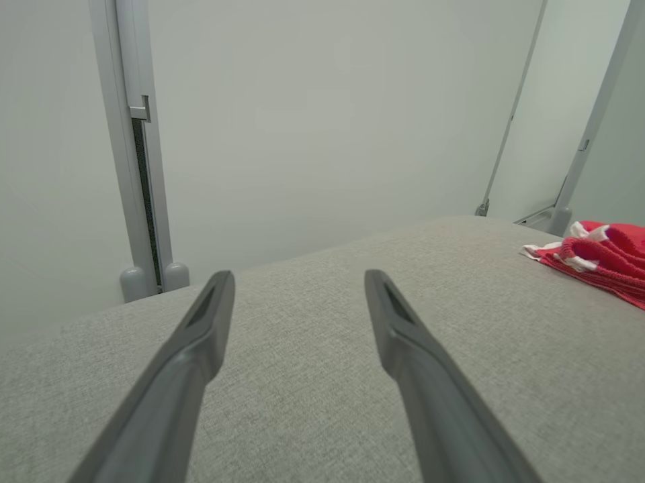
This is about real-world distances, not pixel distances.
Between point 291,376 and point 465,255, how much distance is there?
0.907ft

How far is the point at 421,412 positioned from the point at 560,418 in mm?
170

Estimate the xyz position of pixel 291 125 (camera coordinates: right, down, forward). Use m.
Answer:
(-0.057, -0.211, 0.604)

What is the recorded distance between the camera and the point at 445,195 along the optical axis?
100.1 centimetres

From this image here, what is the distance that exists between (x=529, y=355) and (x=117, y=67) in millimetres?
553

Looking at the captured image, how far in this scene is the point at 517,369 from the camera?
0.209 m

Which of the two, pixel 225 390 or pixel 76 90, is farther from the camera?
pixel 76 90

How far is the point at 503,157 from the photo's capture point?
1094 millimetres

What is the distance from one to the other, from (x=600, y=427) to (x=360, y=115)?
0.638m

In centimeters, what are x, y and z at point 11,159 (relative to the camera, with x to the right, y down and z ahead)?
(-39.0, -10.4, 38.7)

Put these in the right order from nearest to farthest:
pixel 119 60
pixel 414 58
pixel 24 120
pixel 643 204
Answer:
1. pixel 24 120
2. pixel 119 60
3. pixel 414 58
4. pixel 643 204

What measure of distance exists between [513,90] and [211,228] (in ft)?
3.143

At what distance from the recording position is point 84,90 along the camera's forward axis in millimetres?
412

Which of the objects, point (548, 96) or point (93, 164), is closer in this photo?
point (93, 164)

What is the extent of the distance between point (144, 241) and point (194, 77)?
0.269 m

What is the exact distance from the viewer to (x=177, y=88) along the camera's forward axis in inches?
18.41

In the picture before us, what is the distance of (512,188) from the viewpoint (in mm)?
1224

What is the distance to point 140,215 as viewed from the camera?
0.515 meters

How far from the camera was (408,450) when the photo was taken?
152 millimetres

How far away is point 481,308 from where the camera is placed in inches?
10.85

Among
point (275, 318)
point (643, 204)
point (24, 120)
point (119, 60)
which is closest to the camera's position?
point (275, 318)

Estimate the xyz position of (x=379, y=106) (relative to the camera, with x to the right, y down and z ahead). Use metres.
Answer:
(0.120, -0.287, 0.716)
